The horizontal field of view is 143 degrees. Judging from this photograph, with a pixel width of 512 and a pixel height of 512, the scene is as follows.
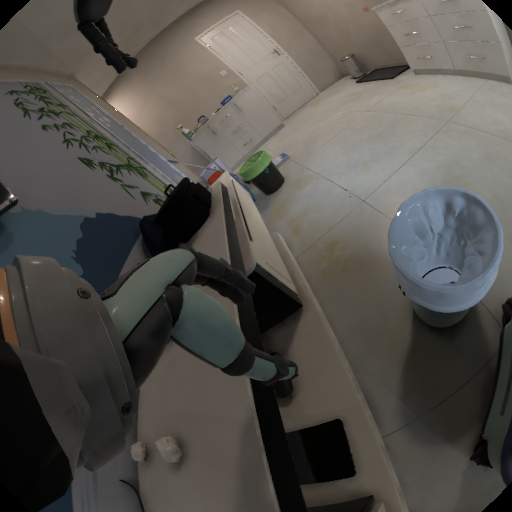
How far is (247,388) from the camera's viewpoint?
0.199m

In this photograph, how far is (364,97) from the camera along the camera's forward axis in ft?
4.659

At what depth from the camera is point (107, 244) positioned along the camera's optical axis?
59.4cm

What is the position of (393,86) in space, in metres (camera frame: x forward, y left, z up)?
(1.169, -1.319, 1.626)

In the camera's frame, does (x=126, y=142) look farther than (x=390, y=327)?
Yes

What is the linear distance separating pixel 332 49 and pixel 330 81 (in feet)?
2.033

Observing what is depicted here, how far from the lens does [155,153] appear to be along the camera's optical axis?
155.4cm

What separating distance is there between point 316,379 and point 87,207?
3.214ft

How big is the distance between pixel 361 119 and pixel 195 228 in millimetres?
1547

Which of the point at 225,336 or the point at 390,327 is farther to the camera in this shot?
the point at 390,327

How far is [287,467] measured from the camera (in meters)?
0.137

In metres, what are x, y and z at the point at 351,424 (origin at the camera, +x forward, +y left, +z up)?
(0.338, -0.229, -0.404)

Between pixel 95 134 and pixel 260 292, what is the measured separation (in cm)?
144.7

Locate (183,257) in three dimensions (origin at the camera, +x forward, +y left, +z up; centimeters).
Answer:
(9.9, 3.6, -0.1)

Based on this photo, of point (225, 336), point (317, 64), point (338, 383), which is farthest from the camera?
point (317, 64)

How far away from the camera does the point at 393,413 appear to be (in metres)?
0.336

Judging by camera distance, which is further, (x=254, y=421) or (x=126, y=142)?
(x=126, y=142)

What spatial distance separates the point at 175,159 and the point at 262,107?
1.427 meters

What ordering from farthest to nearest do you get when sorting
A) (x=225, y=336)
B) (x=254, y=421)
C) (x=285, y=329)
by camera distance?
(x=285, y=329)
(x=254, y=421)
(x=225, y=336)

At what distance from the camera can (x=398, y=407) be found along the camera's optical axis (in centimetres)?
33.8

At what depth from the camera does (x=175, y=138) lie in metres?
2.673

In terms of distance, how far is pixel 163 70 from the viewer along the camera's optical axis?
1.961 meters

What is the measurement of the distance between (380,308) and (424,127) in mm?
1079
